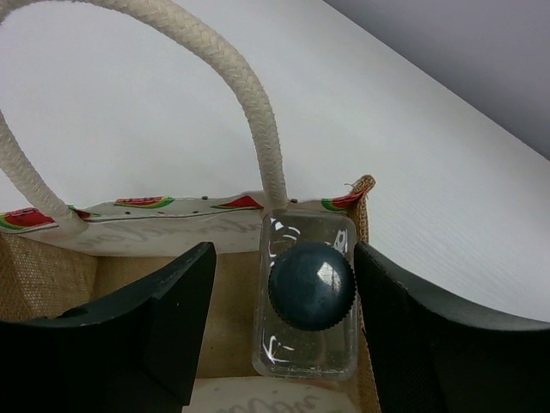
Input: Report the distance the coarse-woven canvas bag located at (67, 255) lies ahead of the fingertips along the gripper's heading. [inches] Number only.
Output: 1.7
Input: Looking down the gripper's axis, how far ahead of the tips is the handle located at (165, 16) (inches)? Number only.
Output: 0.9
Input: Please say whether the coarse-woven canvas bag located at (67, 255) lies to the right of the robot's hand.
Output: No
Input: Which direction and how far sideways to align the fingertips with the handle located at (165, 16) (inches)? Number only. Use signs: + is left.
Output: 1.3
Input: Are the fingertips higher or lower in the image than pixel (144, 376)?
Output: Higher
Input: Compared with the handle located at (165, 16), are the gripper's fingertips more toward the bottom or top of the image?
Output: Bottom
